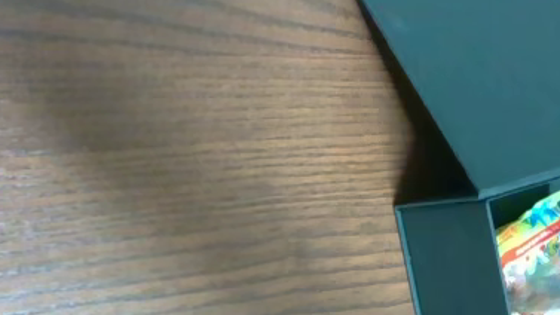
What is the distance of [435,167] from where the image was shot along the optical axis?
33.0cm

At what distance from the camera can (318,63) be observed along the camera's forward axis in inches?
12.10

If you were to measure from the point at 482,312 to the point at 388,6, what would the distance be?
196 mm

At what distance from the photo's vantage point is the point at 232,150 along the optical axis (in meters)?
0.280

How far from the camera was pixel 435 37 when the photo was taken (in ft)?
0.988

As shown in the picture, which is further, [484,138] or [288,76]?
[288,76]

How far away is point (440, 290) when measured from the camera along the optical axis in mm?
285

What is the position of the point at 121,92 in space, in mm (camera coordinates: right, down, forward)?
(-81, -33, 264)

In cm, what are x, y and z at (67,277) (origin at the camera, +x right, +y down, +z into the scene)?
(-10.1, 5.8, 24.3)

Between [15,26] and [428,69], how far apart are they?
21.8 cm

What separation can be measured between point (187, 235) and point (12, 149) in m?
0.092

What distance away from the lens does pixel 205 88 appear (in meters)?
0.280

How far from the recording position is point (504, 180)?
9.67 inches

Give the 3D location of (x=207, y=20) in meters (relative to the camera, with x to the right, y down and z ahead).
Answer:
(-0.040, -0.078, 0.285)

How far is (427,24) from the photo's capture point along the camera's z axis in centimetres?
30.7

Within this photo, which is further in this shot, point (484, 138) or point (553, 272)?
point (553, 272)

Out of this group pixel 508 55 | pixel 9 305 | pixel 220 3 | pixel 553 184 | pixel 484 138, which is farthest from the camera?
pixel 553 184

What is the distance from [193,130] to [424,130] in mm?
158

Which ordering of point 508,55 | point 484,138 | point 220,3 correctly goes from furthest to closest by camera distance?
1. point 508,55
2. point 220,3
3. point 484,138

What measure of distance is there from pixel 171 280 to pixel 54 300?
54 millimetres

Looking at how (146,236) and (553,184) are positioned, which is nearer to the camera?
(146,236)

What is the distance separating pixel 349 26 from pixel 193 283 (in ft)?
0.617

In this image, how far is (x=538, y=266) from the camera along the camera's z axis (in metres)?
0.317
